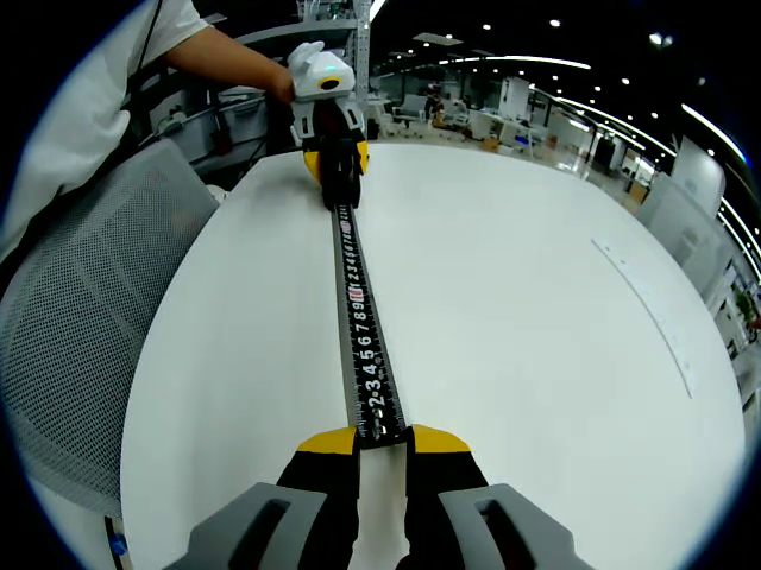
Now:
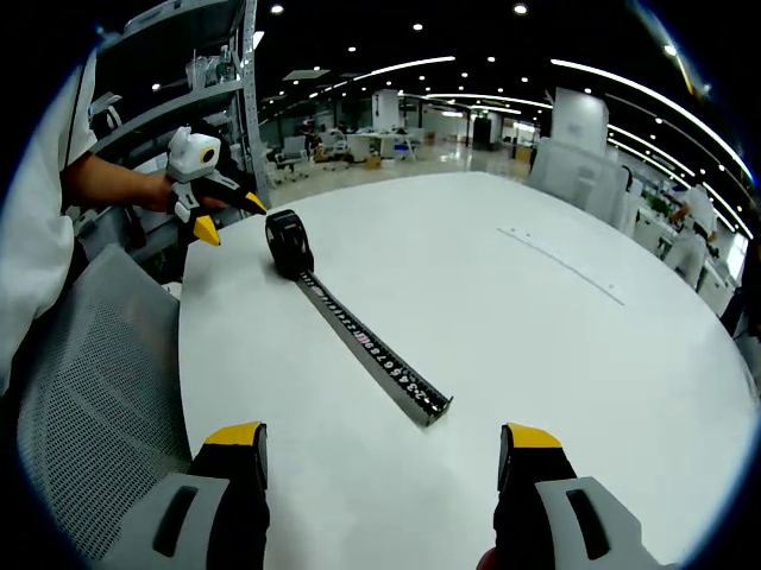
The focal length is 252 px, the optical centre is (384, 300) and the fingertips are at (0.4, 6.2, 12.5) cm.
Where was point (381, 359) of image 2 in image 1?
[360, 329]
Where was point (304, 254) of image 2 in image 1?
[352, 184]
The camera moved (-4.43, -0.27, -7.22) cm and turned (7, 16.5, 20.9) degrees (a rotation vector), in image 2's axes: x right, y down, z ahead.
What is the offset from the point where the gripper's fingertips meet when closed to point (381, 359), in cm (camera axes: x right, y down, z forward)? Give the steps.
Match in image 1: (360, 329)
Lens distortion: small
With the camera's turn undone = (360, 329) rotated by (-7, -16.5, -20.9) degrees = (302, 385)
Disparity in x = 302 - 381 = -79 px
Pixels from centre = 302 - 384 = -82 px
Depth = (focal length * move right - pixels from centre * move ahead) / disparity = (252 * (-4.43) - (-82) * (-7.22)) / (-79) = (-1116.36 - 592.04) / (-79) = -1708.4 / (-79) = 21.6 cm
Right of the camera = (x - centre x) * depth / focal length = (381 - 384) * 21.6 / 252 = -0.3 cm
Down from the camera = (y - centre y) * depth / focal length = (359 - 300) * 21.6 / 252 = 5.1 cm
From the fingertips = (right, down, depth) - fingertips = (-0.3, 5.1, 21.6) - (0.4, 6.2, 12.5) = (-0.7, -1.1, 9.1) cm
If I closed now, would that point be between the fingertips? no
